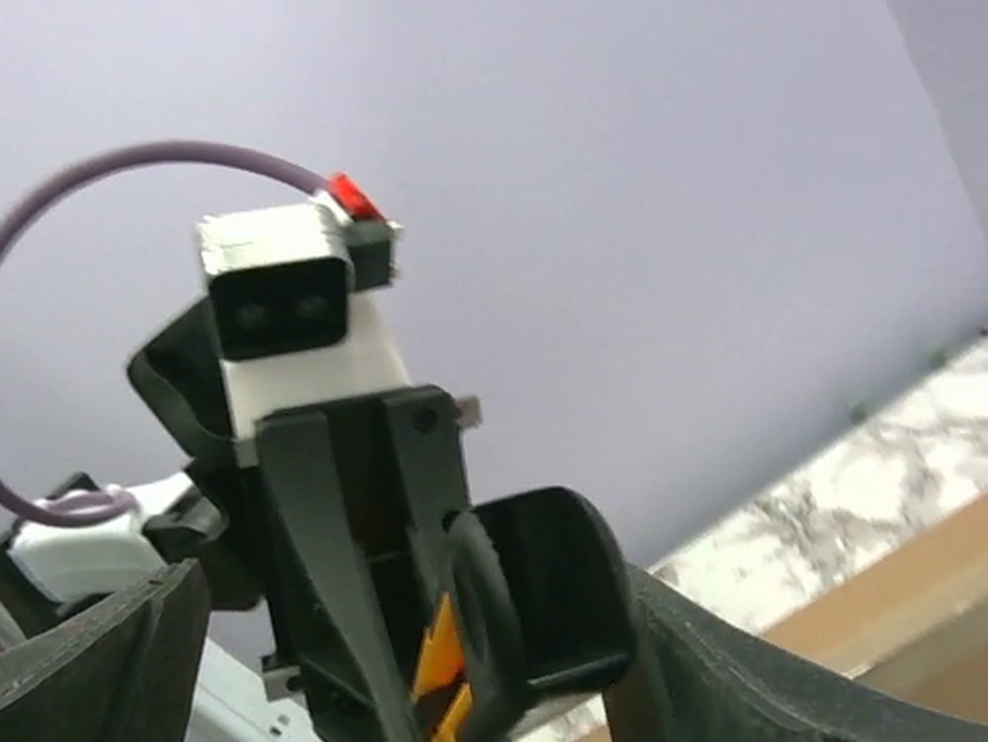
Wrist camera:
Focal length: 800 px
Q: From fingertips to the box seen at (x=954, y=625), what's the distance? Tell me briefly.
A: 29.9 centimeters.
